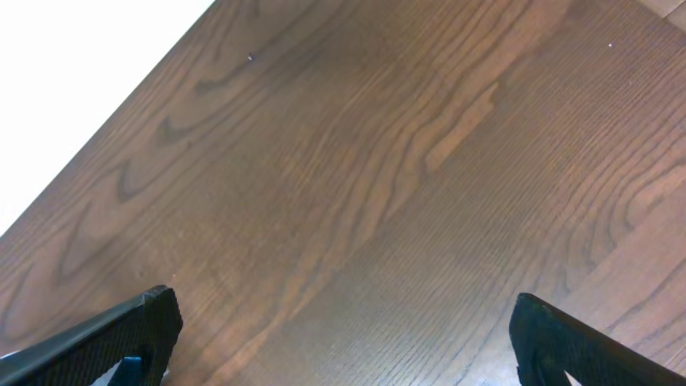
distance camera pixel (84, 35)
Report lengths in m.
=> 0.360 m or so.
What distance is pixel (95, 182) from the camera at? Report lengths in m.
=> The camera is 0.456 m from pixel (95, 182).
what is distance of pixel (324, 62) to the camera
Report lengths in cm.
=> That's 41.6 cm.
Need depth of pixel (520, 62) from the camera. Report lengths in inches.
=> About 14.7 in from the camera.
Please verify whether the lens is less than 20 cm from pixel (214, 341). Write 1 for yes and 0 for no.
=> 0
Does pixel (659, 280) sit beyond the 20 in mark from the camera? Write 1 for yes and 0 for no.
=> 0
